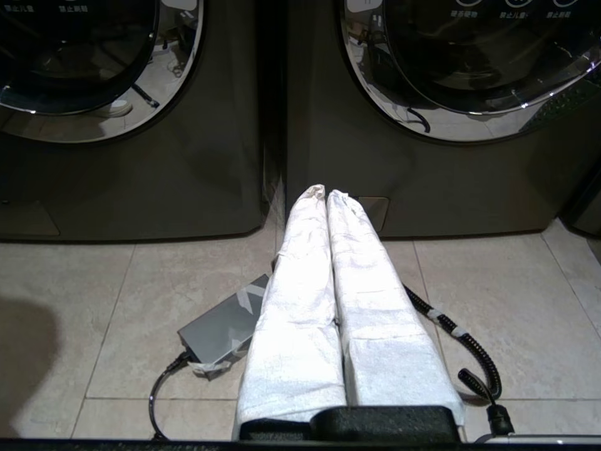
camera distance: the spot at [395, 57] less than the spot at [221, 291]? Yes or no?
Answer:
yes
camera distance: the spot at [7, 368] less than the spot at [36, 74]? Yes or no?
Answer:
no
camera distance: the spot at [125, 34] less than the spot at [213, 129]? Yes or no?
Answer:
yes
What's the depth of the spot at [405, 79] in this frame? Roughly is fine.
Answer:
68 centimeters, roughly.
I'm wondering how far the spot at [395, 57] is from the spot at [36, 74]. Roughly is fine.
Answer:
Roughly 58 centimeters in a straight line.
